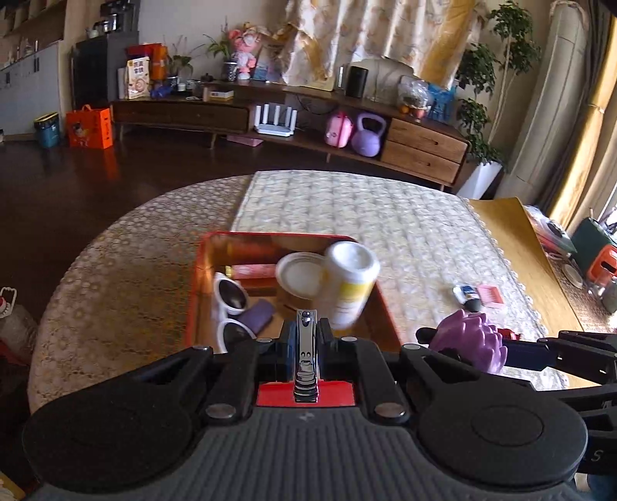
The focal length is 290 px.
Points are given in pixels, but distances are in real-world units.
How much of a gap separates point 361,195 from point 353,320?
1.173 ft

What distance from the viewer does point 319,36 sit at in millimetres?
1372

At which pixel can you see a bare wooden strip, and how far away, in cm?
(517, 247), 54.0 cm

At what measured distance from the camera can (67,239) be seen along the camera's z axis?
98.7cm

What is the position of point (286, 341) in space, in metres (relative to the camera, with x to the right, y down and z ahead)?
(-0.007, 0.032, 0.107)

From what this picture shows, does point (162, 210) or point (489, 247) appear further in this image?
point (489, 247)

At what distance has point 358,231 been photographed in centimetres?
46.3

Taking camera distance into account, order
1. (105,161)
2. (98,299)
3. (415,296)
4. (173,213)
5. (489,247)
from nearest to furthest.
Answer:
(98,299), (415,296), (173,213), (489,247), (105,161)

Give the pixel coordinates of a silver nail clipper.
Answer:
[305,355]

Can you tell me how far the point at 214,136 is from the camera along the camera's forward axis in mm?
1713

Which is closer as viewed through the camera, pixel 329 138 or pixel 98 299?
pixel 98 299

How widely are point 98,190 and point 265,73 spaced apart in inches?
50.15

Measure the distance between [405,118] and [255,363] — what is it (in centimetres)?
171.5

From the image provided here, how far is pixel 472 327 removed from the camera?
14.0 centimetres

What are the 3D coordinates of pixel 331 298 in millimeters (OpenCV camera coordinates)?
(22, 35, 241)

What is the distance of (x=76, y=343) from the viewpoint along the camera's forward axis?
9.15 inches

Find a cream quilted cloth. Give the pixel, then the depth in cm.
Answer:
[366, 208], 52.6 cm

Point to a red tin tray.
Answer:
(195, 285)

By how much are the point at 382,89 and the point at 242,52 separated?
0.96 m

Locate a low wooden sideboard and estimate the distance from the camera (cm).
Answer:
(309, 116), 181.4 cm

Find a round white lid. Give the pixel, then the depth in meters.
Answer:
[301, 276], 0.327 meters

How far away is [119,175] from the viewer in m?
1.42

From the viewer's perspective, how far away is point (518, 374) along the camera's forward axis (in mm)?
285
